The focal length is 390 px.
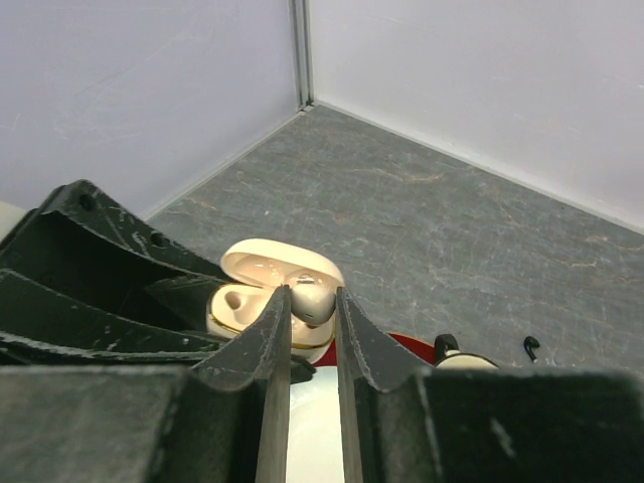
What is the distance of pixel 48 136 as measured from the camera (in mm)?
560

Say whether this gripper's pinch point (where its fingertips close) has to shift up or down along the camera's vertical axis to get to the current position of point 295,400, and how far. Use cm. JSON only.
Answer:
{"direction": "down", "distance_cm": 15.5}

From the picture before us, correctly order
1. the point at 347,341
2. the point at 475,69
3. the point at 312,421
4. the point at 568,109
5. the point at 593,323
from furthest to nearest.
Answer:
the point at 475,69 > the point at 568,109 > the point at 593,323 > the point at 312,421 > the point at 347,341

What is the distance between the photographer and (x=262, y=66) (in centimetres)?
81.2

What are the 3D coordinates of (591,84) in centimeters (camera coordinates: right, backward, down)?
(39.7, -57.0, -23.2)

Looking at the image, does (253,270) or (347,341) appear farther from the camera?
(253,270)

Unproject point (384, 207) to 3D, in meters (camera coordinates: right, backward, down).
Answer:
(0.111, -0.674, -0.059)

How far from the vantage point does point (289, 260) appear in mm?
161

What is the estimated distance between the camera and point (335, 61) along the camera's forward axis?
2.743ft

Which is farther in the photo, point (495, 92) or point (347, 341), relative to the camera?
point (495, 92)

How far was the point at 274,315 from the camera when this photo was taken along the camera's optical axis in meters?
0.112

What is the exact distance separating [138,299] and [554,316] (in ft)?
1.749

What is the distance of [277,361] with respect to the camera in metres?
0.081

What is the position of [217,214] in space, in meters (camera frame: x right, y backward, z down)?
(-0.176, -0.679, -0.047)

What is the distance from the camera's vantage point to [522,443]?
0.030 m

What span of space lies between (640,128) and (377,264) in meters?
0.427

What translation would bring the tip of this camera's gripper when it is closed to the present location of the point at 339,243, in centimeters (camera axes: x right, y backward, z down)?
(3.3, -47.8, -2.0)

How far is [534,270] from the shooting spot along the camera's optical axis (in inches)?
22.74

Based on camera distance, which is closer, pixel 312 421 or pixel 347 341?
pixel 347 341

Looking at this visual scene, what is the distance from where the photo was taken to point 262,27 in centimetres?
76.1

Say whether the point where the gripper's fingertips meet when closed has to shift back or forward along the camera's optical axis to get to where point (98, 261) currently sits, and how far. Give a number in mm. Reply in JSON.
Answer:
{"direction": "forward", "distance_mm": 24}

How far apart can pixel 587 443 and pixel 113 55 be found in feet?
2.293

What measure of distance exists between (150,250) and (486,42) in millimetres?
655

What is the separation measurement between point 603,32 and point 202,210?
651 mm

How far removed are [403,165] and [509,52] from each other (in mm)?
247

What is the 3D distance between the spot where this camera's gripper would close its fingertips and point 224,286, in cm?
4.2

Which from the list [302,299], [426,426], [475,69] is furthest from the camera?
[475,69]
